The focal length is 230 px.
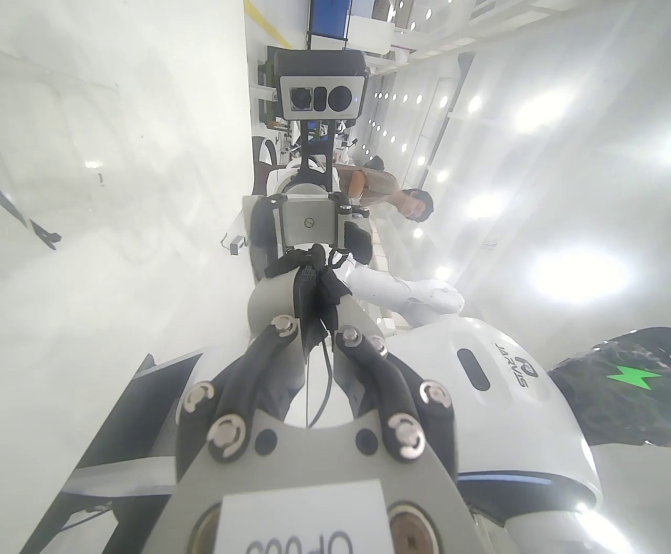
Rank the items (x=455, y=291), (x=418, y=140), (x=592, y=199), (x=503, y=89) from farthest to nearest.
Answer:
1. (x=418, y=140)
2. (x=503, y=89)
3. (x=592, y=199)
4. (x=455, y=291)

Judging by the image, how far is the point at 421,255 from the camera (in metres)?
6.030

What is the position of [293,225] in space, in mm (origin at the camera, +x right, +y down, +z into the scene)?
(-25, -42, 199)

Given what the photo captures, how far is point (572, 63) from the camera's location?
3359mm

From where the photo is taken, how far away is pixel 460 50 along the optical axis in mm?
5026

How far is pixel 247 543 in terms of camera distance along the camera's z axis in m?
0.042

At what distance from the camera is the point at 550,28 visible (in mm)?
3602

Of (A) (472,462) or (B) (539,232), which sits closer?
(A) (472,462)

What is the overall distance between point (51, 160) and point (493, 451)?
0.553 metres

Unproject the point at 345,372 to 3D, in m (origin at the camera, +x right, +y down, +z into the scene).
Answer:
(0.009, 0.037, 0.088)

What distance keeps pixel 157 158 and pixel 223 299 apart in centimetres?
213.7

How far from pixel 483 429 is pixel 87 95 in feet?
1.864

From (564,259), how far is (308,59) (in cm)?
486.0

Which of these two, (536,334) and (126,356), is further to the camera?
(536,334)

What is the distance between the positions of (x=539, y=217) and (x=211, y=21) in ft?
16.303

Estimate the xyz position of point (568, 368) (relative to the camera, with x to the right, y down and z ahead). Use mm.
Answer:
(469, 178, 445)

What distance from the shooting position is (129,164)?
0.812ft

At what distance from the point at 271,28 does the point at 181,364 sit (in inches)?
150.33

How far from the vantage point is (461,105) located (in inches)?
198.66

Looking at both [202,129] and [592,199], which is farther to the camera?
[592,199]

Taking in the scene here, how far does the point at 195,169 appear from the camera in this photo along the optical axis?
0.378 m

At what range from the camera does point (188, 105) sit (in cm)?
34.1

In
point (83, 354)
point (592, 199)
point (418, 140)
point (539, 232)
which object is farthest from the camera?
point (418, 140)
